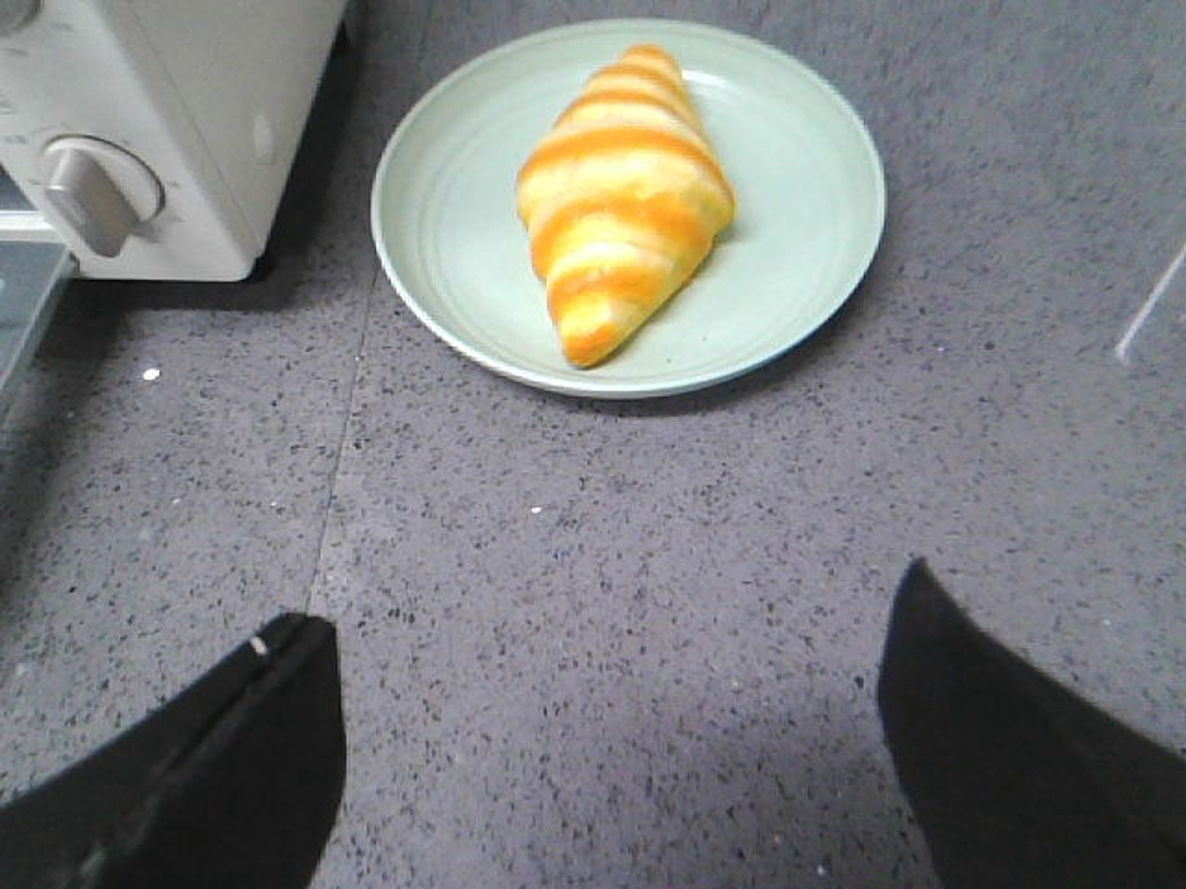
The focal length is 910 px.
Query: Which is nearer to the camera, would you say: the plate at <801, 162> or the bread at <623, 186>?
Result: the bread
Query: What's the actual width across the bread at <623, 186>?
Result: 7.5cm
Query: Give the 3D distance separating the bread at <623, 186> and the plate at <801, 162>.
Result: 9.4cm
